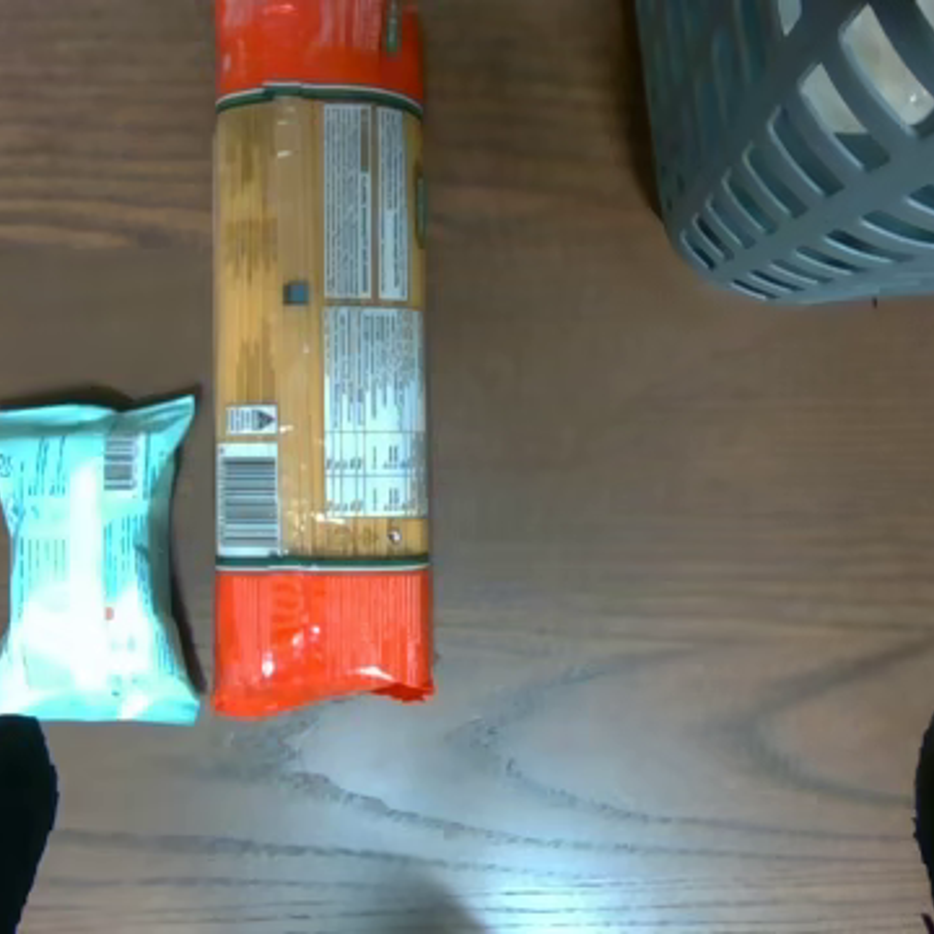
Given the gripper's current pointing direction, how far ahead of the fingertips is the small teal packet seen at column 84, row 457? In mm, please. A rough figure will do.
About 216 millimeters.
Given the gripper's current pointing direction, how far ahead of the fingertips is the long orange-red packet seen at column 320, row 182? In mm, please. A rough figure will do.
About 262 millimeters.
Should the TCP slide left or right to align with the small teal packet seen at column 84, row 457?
Left.
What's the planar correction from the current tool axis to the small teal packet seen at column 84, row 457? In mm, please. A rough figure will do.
138 millimeters left; 65 millimeters down.
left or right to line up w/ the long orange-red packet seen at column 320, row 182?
Left.
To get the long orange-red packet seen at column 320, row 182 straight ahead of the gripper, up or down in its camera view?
Up.
